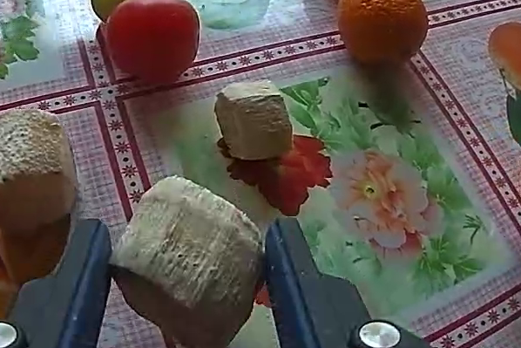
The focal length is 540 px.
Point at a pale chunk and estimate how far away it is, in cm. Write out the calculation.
Pixel: (253, 119)
Edges: (242, 82), (264, 159)
Size in the image = sqrt((264 - 242)**2 + (159 - 82)**2) = 80 px
Actual size ~ 2.5 cm
Depth = focal length * actual size / size in the image = 540 * 2.5 / 80 = 16.9 cm
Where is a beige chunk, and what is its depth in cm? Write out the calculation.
Pixel: (186, 262)
Edges: (126, 230), (253, 299)
Size in the image = sqrt((253 - 126)**2 + (299 - 230)**2) = 145 px
Actual size ~ 3.2 cm
Depth = focal length * actual size / size in the image = 540 * 3.2 / 145 = 11.9 cm
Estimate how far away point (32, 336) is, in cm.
8.0
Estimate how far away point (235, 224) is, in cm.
11.6
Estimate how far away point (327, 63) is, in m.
0.203
